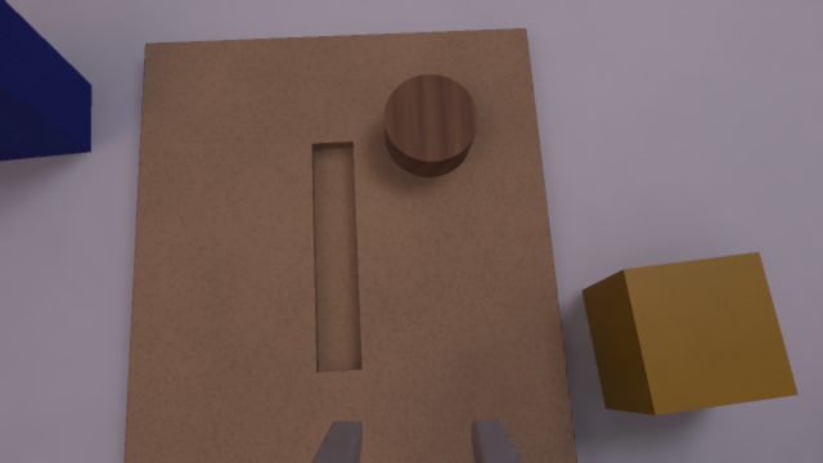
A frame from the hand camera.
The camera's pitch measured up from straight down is 14°.
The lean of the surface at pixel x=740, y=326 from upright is 90°.
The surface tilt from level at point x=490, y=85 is 0°.
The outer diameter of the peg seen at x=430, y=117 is 3 cm.
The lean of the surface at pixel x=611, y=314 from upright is 0°.
